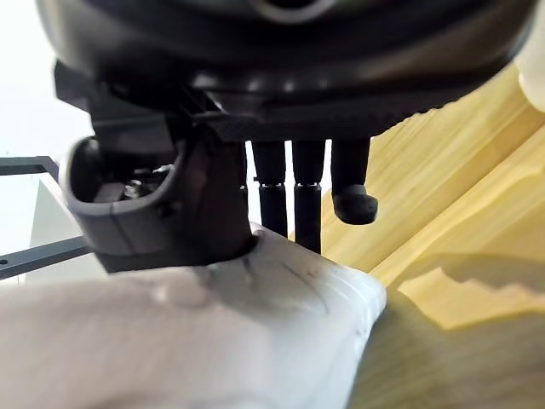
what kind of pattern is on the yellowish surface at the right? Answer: streaky wood grain
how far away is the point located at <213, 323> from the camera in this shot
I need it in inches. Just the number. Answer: 2.3
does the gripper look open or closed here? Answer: hard to tell from this angle
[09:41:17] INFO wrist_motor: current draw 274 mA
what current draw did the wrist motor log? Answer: it logged a current draw of 274 mA.
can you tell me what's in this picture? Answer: a black robot hand with its fingers pointing down by a white, smooth-looking object, with a light wood-grain surface off to the right.
